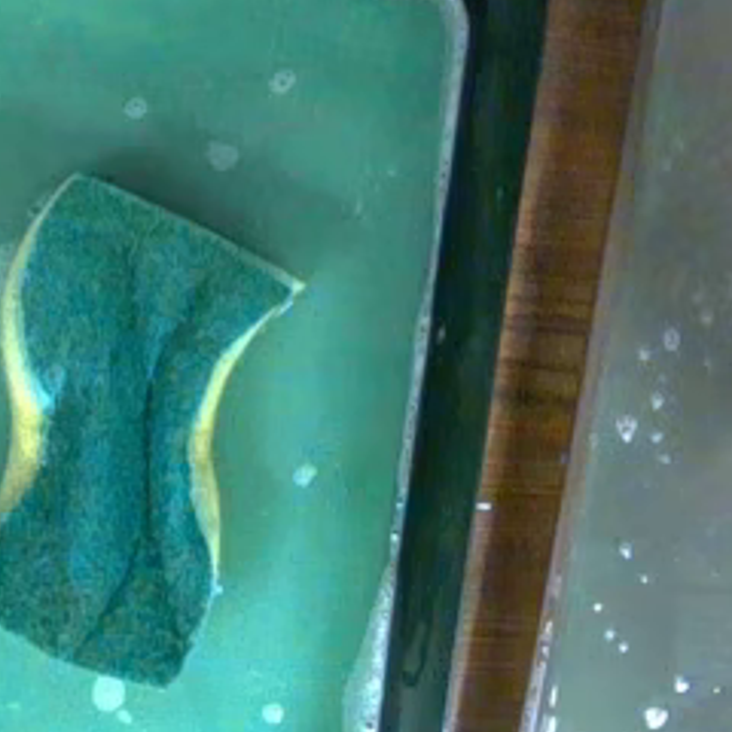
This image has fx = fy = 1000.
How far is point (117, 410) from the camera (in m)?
0.256
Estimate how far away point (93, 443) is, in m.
0.256
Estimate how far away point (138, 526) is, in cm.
25.9
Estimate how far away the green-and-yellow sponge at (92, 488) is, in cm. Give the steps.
True size: about 11.9 cm
Edge pixels: (43, 652), (175, 214)
Apparent size = sqrt((175 - 43)^2 + (652 - 214)^2) = 457 px
Distance from the camera = focal length * true size / apparent size = 1000 * 11.9 / 457 = 26.0 cm
